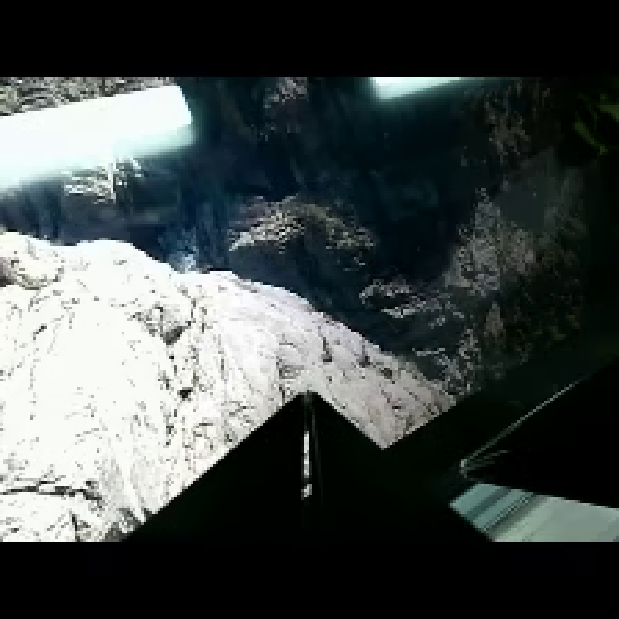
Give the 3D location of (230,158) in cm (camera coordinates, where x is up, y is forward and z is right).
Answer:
(11.3, 46.1, -4.0)

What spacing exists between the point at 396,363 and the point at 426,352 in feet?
0.10

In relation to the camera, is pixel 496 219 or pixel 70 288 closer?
pixel 70 288

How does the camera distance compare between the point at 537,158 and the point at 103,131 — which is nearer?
the point at 103,131

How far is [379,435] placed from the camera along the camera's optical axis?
479 mm

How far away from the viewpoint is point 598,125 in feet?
2.12

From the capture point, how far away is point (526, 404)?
21.57 inches

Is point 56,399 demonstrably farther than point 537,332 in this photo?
No

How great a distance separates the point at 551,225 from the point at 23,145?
44.2cm

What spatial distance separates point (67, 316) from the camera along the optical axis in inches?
15.54

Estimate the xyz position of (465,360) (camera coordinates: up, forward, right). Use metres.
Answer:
(-0.032, 0.527, 0.140)

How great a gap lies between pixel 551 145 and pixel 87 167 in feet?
1.39

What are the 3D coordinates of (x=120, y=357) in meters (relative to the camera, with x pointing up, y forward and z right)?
(-0.023, 0.404, -0.103)

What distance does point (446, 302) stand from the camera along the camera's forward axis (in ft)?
1.73

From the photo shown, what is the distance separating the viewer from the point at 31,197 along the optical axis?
397 mm

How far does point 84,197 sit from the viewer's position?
411mm

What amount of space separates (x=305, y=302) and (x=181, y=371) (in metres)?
0.10

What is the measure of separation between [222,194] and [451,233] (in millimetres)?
199

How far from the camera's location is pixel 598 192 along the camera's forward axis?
24.88 inches

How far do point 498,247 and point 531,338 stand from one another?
3.24 inches

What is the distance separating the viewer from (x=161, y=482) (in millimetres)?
398
